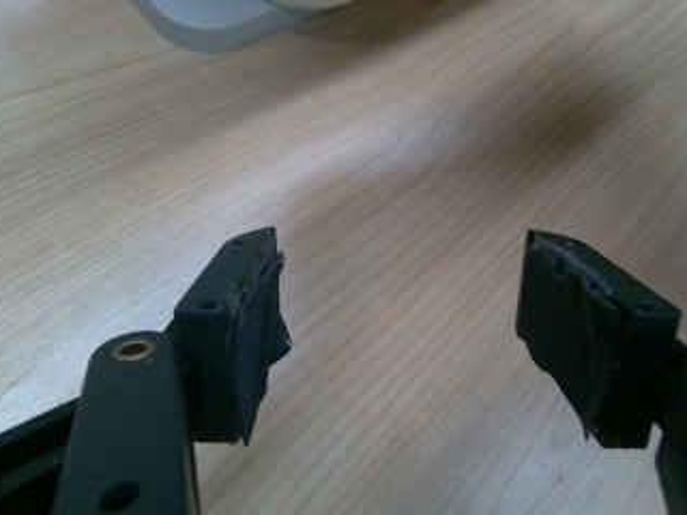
(1) Tell me the distance from the camera to point 357,410. Measure in cm. Roughly is fine.
Solution: Approx. 15 cm.
(2) Point 52,41 is less than 10 cm from camera, true? Yes or no?
Solution: No.
(3) Could you check if point 554,89 is closer to the camera than 46 cm? Yes or no?
Solution: Yes.
